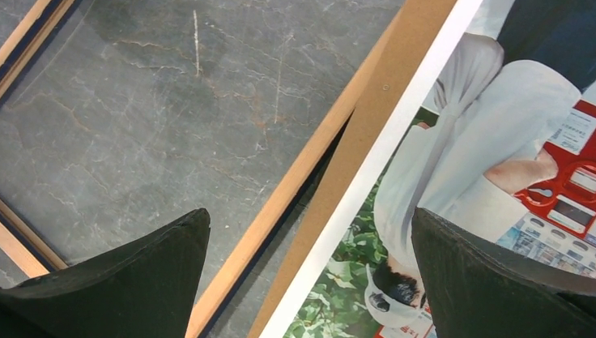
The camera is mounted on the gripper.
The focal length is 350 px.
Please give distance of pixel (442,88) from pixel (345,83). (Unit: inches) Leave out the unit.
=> 3.3
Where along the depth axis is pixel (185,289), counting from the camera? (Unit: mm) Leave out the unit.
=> 123
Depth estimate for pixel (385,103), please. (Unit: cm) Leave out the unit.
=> 23.2
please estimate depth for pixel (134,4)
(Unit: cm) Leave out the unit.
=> 35.6
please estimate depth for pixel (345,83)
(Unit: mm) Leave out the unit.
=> 284
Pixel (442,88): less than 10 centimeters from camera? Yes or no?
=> no
